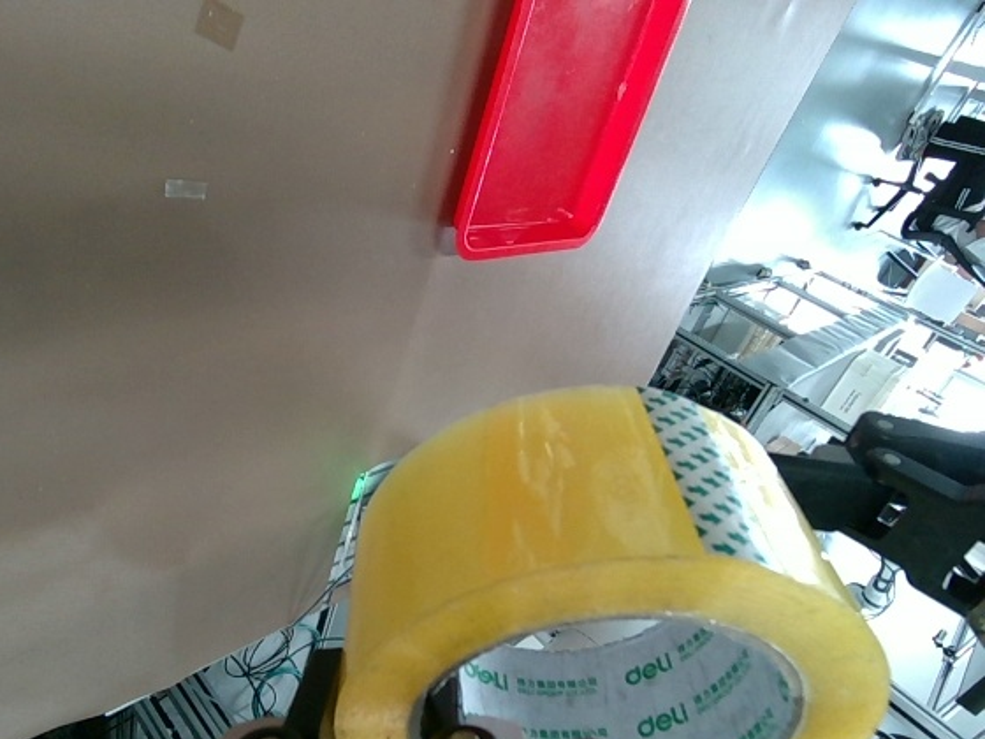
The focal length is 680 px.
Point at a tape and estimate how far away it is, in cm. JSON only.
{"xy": [569, 509], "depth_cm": 11.3}
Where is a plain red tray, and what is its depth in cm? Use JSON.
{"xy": [581, 65], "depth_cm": 70.7}
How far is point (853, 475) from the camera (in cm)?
31.6
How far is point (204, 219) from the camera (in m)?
0.519
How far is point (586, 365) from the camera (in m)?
1.169
